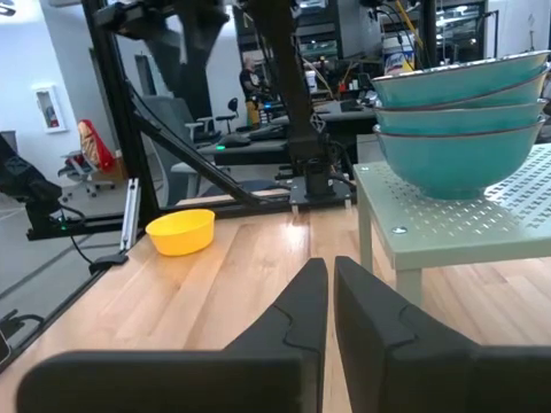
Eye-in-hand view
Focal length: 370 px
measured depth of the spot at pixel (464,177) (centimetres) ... 24.4
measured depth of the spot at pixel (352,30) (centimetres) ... 112.7
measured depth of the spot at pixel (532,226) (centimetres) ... 21.4
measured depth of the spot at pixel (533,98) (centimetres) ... 22.0
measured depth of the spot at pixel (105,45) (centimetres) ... 69.1
